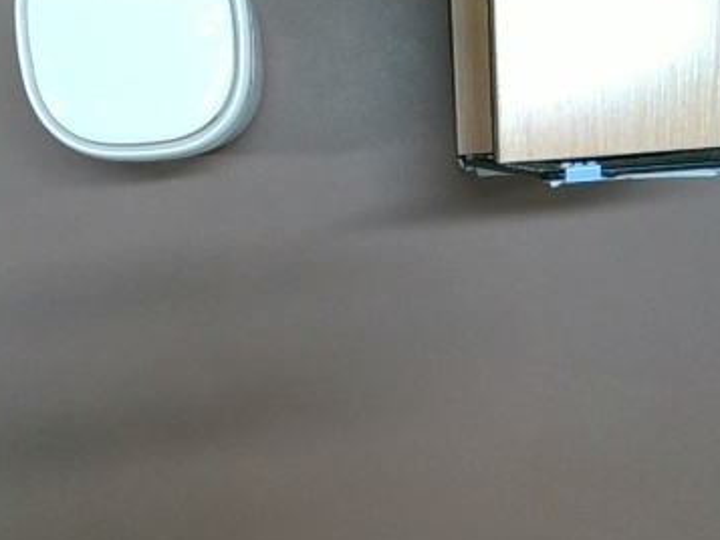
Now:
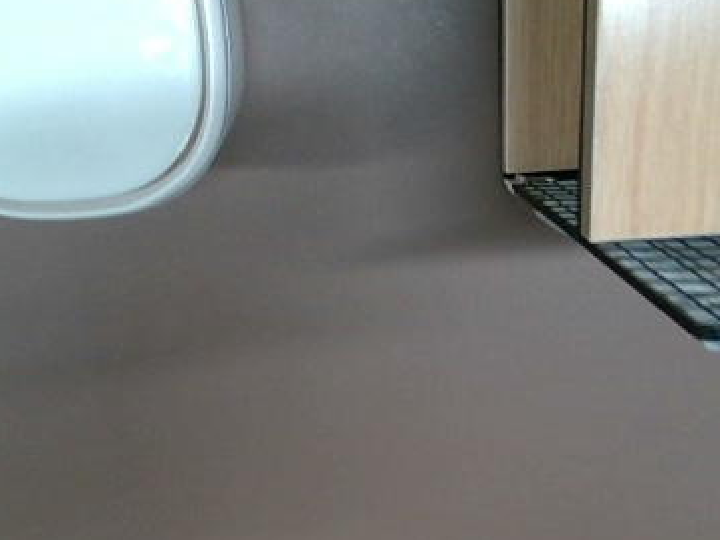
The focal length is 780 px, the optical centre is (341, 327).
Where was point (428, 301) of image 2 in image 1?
[404, 260]
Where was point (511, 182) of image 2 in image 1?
[462, 160]
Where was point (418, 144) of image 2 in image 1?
[393, 135]
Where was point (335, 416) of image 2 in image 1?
[332, 356]
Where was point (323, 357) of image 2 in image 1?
[322, 306]
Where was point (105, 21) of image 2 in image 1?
[170, 20]
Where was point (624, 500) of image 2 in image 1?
[571, 433]
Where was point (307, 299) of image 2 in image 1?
[309, 258]
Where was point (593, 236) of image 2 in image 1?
[499, 157]
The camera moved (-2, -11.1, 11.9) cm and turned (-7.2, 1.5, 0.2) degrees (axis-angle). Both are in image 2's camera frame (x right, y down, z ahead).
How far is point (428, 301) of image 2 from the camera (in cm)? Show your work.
In image 1: (404, 260)
Lens distortion: small
With the camera's turn undone = (404, 260) rotated by (7.2, -1.5, -0.2) degrees = (384, 160)
Shift in y = 160 - 301 = -141 px
Pixels from centre = 160 - 327 = -167 px
Depth = (focal length * move down - pixels from centre * move ahead) / shift = (780 * (-11.1) - (-167) * 11.9) / (-141) = (-8658 - (-1987.3)) / (-141) = -6670.7 / (-141) = 47.3 cm
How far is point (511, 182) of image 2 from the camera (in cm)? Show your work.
In image 1: (462, 160)
Lens distortion: small
With the camera's turn undone = (462, 160) rotated by (7.2, -1.5, -0.2) degrees = (444, 55)
Shift in y = 55 - 182 = -127 px
Pixels from centre = 55 - 327 = -272 px
Depth = (focal length * move down - pixels from centre * move ahead) / shift = (780 * (-11.1) - (-272) * 11.9) / (-127) = (-8658 - (-3236.8)) / (-127) = -5421.2 / (-127) = 42.7 cm
